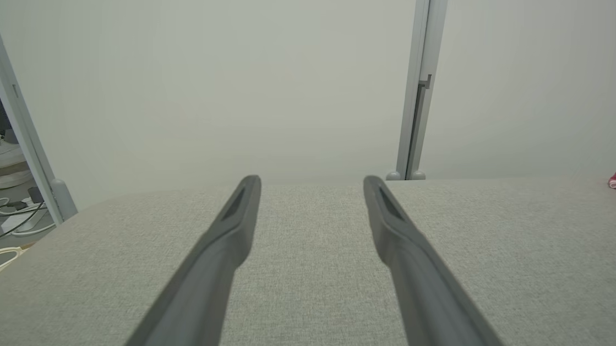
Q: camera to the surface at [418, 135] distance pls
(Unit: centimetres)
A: Approx. 72.3 centimeters
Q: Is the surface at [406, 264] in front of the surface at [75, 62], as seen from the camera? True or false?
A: True
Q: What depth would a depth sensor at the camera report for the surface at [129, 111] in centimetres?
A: Approx. 71.3 centimeters
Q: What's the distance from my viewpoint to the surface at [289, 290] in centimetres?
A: Approx. 25.7 centimeters
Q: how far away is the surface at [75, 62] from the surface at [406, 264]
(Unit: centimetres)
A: Approx. 88.7 centimeters
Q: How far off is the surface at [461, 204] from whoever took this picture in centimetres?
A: Approx. 37.3 centimeters
